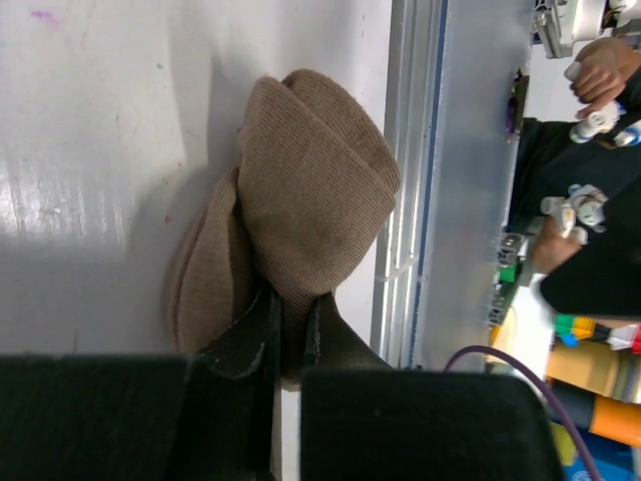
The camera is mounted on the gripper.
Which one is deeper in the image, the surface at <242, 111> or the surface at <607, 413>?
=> surface at <607, 413>
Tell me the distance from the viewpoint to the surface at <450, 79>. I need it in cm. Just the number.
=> 31.9
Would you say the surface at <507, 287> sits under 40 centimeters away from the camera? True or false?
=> false
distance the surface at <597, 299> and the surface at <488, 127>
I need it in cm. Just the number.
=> 38.2
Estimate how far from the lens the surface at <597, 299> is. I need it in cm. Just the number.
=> 13.8
